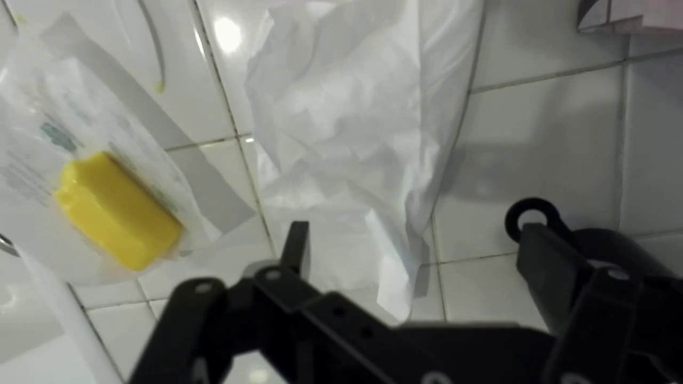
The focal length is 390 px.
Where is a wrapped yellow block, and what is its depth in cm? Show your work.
Position in the image: (119, 211)
Opposite edges: (67, 165), (160, 257)
Size in pixels = sqrt((160 - 67)^2 + (257 - 165)^2) = 131 px
Physical size ≈ 7.7 cm
Distance from the camera = focal length * physical size / size in pixels = 390 * 7.7 / 131 = 22.9 cm
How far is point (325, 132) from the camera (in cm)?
22.9
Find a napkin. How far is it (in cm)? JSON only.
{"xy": [347, 122], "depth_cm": 22.6}
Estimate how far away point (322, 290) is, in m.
0.287
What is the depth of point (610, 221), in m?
0.248
